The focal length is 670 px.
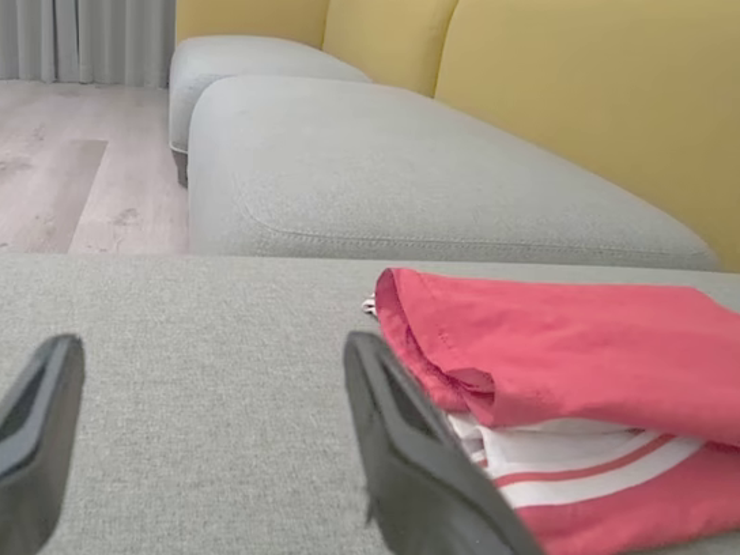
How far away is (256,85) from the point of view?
137.2cm

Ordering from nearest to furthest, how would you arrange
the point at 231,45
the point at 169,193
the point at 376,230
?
the point at 376,230, the point at 169,193, the point at 231,45

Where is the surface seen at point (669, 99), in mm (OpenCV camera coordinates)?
(384, -233, 988)

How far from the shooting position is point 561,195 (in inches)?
32.80

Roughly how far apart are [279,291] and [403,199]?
0.359 metres

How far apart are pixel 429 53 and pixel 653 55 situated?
0.827 metres

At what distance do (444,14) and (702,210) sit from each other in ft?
3.353

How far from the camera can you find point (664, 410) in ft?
0.920

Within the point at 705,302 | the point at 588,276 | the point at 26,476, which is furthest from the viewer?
the point at 588,276

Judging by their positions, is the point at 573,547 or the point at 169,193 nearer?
the point at 573,547

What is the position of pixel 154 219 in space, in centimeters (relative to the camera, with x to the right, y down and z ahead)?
(-51.9, -14.4, 156.1)

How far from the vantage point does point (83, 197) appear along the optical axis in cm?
163.7

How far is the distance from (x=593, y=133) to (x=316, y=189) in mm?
560

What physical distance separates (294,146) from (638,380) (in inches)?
26.09

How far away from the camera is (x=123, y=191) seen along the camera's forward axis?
1.749 m

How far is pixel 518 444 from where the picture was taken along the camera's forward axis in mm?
272

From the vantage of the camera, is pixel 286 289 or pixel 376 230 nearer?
pixel 286 289

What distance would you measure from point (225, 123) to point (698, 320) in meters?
0.902

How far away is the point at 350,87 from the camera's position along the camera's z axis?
4.684 feet

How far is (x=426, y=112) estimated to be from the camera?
4.182 feet

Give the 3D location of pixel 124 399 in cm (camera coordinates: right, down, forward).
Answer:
(-10.9, 5.5, 28.2)

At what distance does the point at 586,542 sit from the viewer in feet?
0.822

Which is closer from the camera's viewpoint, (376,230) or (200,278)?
(200,278)
